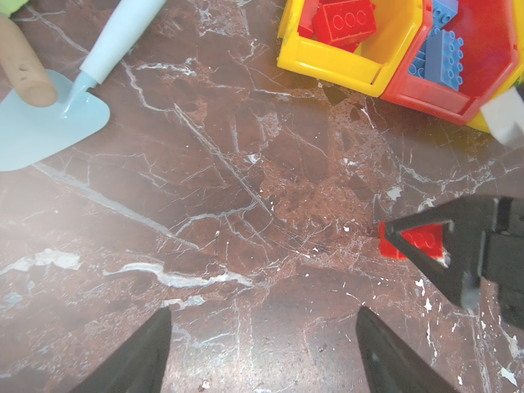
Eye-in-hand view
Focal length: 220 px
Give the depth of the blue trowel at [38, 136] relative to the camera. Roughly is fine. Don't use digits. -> Seventeen centimetres
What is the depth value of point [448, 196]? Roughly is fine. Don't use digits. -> Twenty-eight centimetres
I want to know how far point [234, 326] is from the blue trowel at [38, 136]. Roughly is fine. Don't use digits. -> Twenty-two centimetres
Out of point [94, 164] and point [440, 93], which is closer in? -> Point [94, 164]
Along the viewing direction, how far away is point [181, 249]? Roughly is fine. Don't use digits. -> Twenty centimetres
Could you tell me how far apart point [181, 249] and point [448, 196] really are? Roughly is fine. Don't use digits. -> Thirty-two centimetres
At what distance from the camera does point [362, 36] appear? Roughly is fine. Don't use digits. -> Twenty-three centimetres
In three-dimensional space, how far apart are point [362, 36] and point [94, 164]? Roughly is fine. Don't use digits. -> Twenty-nine centimetres
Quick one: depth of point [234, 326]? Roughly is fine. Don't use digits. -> Twenty centimetres
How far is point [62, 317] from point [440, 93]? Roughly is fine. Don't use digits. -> Forty-one centimetres
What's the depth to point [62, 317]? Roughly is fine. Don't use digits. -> Seventeen centimetres
